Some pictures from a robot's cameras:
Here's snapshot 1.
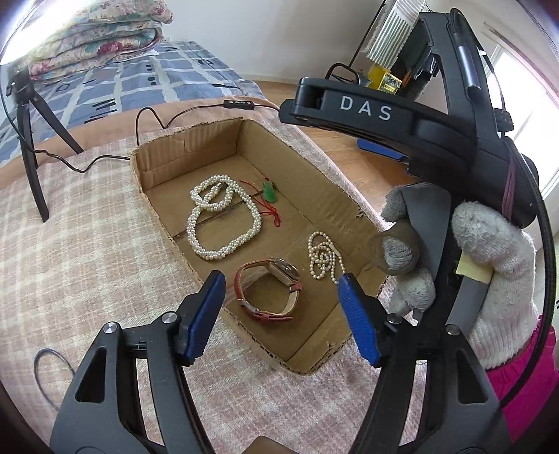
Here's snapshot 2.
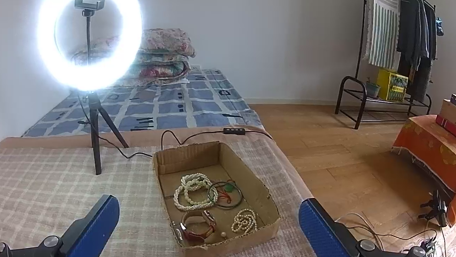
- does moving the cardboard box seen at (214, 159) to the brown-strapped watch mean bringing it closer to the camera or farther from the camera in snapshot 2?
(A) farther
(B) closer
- (B) closer
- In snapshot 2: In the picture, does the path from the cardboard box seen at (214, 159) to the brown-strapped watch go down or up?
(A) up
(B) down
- (B) down
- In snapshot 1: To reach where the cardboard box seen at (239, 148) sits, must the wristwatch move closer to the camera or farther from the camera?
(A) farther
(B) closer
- (A) farther
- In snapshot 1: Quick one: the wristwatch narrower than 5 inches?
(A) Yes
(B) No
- (A) Yes
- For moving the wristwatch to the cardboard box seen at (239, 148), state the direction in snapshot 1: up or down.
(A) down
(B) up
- (B) up
